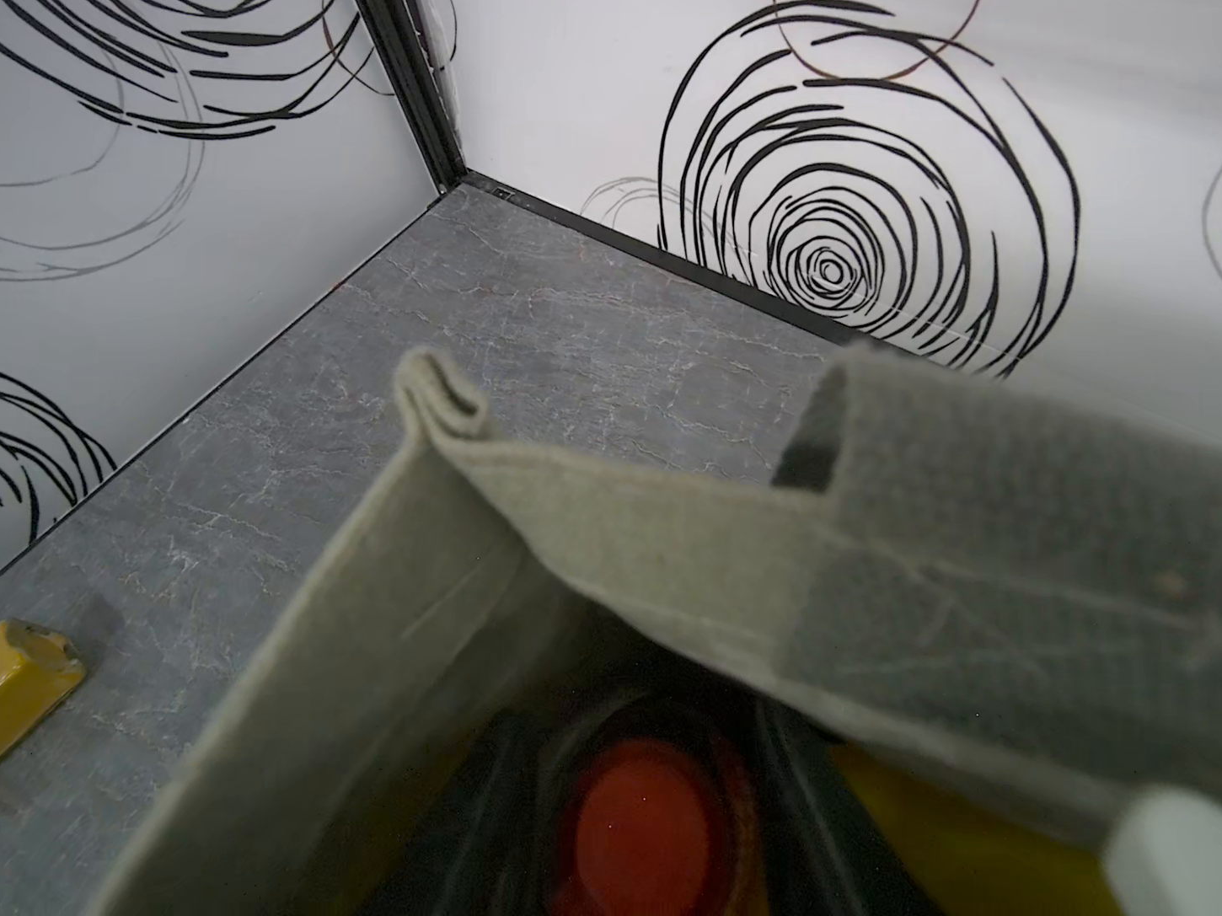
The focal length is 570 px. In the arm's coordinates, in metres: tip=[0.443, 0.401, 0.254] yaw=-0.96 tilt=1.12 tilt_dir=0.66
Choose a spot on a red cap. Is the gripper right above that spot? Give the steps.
Red cap: pixel (644, 815)
Where the gripper would land: (689, 823)
Offset right in the picture ≈ 0.000 m
Offset up in the picture ≈ -0.012 m
Picture right, in the arm's axes = (cos(yaw), sin(yaw)) = (cos(-0.96), sin(-0.96)) = (0.574, -0.819)
Picture up, in the arm's axes = (-sin(yaw), cos(yaw)) = (0.819, 0.574)
Move = offset right · picture right + offset up · picture up = 0.000 · (0.574, -0.819) + (-0.012) · (0.819, 0.574) = (-0.010, -0.007) m
Target = tip + move = (0.443, 0.401) + (-0.010, -0.007) = (0.433, 0.394) m
Distance to move = √((-0.010)² + (-0.007)²) = 0.012 m
Lined up (within 0.02 m)? 0.012 < 0.02, so yes
